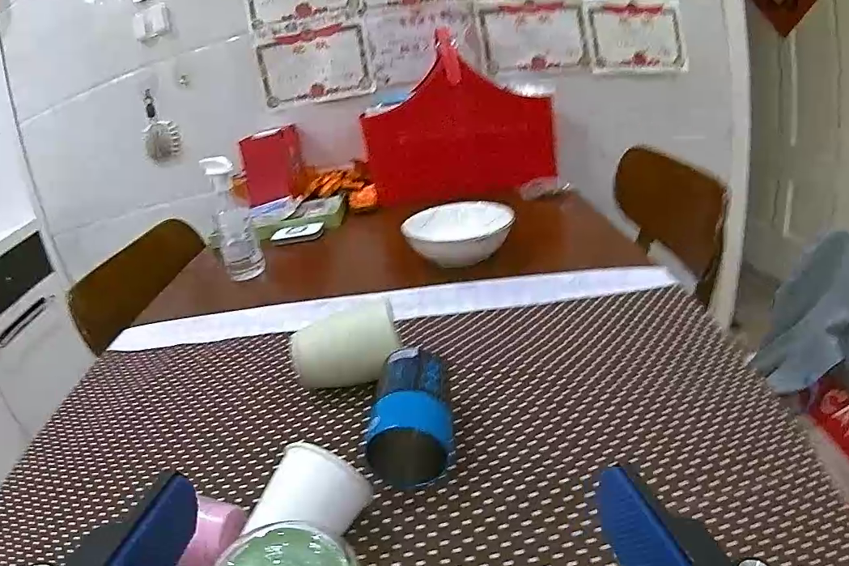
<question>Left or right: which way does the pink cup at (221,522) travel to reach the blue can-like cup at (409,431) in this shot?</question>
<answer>Right.</answer>
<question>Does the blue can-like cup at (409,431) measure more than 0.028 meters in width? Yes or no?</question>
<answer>Yes.</answer>
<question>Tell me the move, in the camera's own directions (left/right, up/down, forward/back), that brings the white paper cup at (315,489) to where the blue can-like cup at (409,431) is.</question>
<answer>Right: 0.065 meters, up: 0.034 meters, forward: 0.036 meters.</answer>
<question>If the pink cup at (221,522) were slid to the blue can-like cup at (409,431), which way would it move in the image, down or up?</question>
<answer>Up.</answer>
